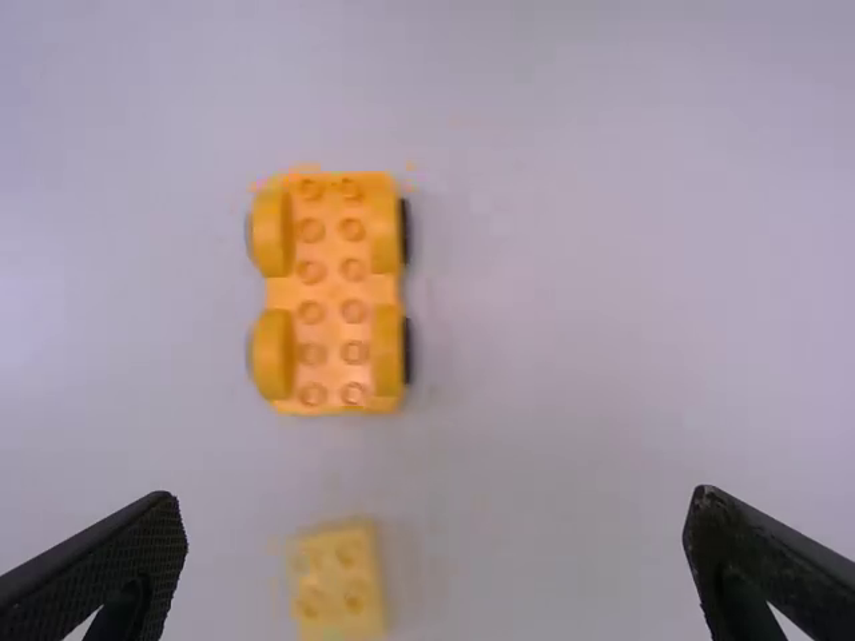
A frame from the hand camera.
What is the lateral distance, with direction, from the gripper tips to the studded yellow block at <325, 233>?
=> 0.041 meters to the left
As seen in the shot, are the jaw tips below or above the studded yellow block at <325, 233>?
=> below
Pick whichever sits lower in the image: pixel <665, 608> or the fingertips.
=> pixel <665, 608>
